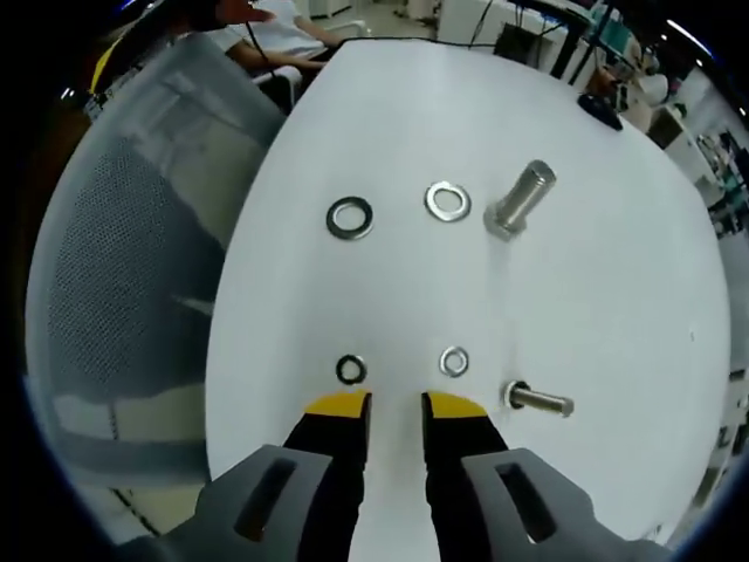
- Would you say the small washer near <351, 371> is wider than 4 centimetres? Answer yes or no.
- no
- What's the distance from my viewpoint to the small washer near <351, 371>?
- 14.2 centimetres
